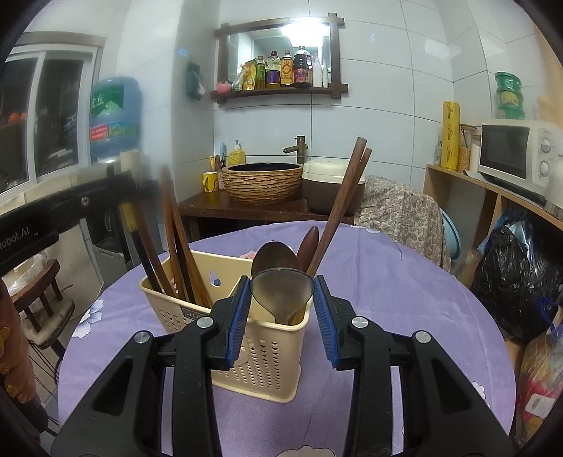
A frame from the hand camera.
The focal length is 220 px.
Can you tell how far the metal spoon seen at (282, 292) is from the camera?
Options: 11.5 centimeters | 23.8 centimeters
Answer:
11.5 centimeters
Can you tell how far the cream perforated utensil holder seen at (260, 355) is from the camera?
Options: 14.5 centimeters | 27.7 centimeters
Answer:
14.5 centimeters
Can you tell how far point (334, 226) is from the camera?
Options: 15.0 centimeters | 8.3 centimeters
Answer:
15.0 centimeters
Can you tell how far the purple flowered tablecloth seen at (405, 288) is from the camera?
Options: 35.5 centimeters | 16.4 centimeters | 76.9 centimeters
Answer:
35.5 centimeters
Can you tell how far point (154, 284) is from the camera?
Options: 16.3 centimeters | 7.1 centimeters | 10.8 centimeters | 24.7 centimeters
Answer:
16.3 centimeters
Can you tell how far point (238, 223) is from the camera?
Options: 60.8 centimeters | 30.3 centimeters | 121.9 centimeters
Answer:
121.9 centimeters
